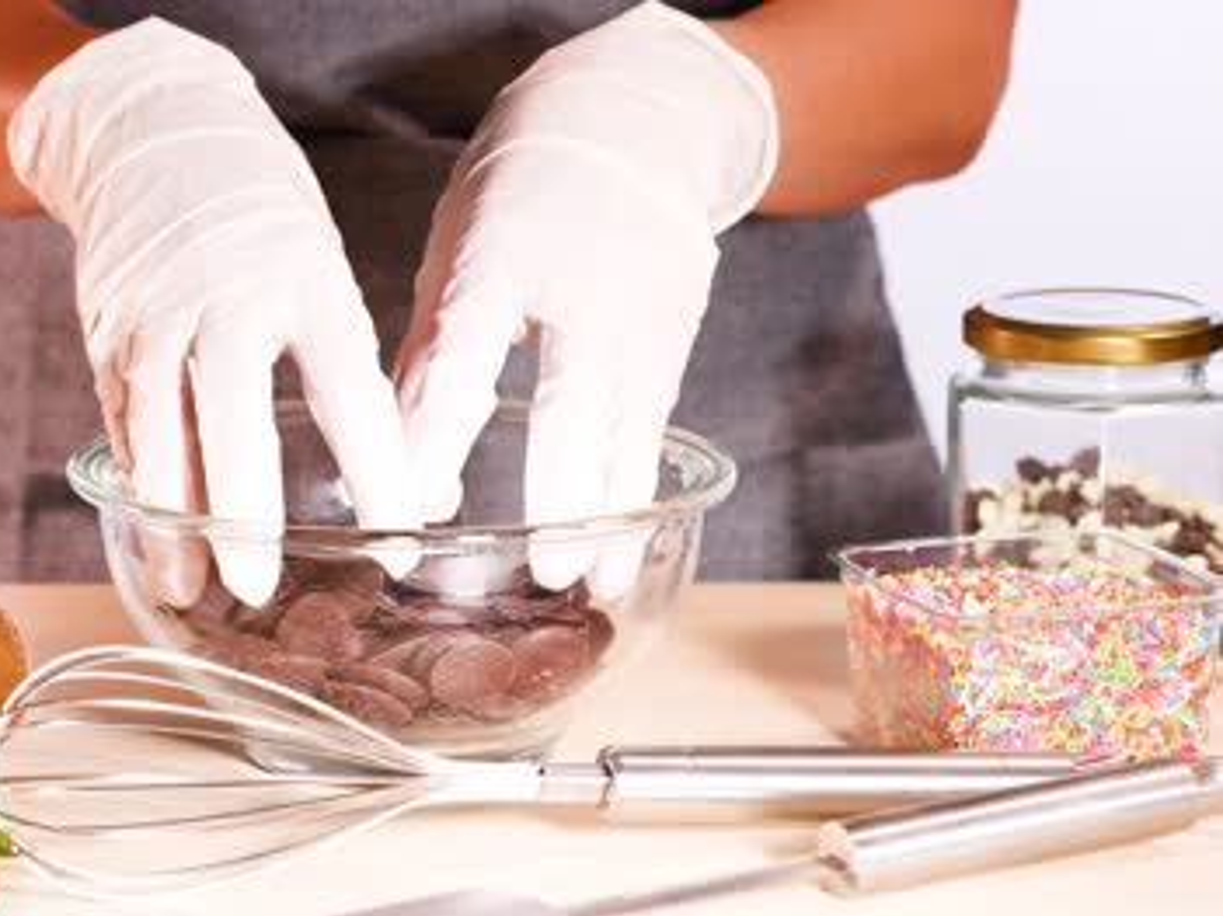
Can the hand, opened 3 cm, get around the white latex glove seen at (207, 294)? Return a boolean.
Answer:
false
